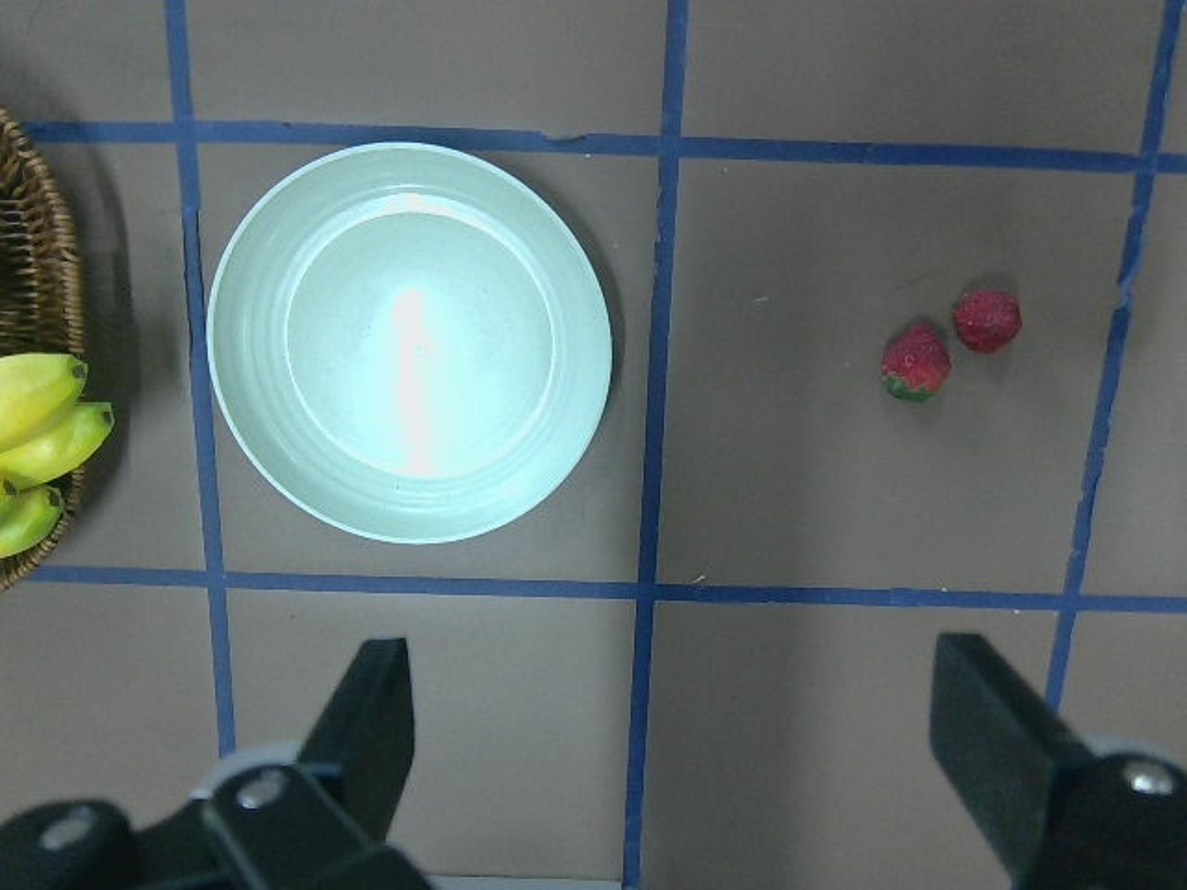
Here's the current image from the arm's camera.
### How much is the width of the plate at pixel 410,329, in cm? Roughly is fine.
about 20 cm

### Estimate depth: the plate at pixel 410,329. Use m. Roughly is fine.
about 0.44 m

